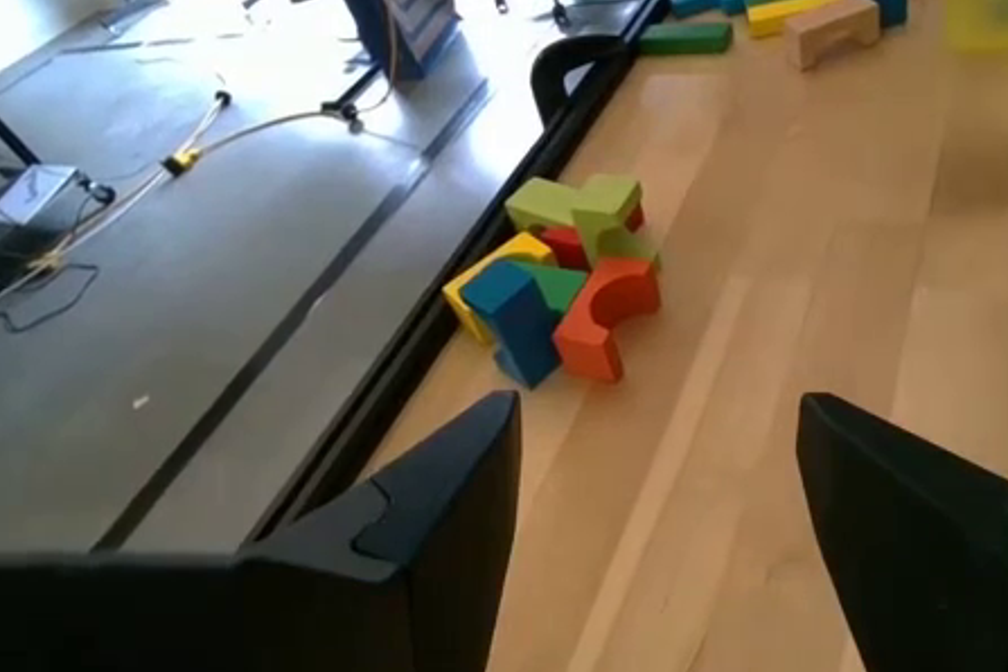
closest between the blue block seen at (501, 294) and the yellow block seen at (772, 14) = blue block
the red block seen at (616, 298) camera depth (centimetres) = 38.9
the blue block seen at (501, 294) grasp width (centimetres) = 3.2
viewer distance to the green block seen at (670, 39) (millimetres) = 594
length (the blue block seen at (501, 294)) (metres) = 0.066
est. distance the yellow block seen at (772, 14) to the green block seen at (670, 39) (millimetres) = 81
